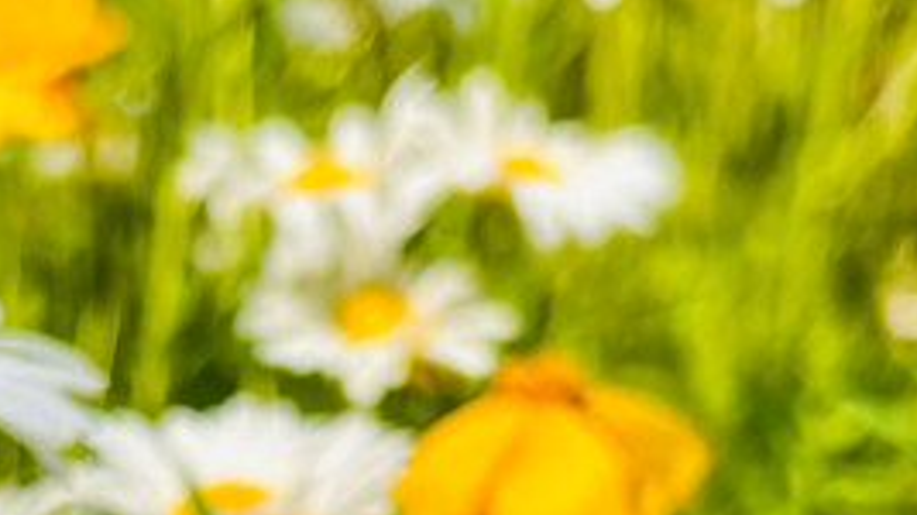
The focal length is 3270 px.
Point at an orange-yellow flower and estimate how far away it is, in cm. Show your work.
Position in the image: (547, 475)
Edges: (400, 502), (705, 444)
Size in pixels = sqrt((705 - 400)^2 + (502 - 444)^2) = 310 px
True size: about 3.6 cm
Depth = focal length * true size / size in pixels = 3270 * 3.6 / 310 = 38.0 cm
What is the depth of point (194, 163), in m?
0.517
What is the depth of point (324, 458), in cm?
42.8
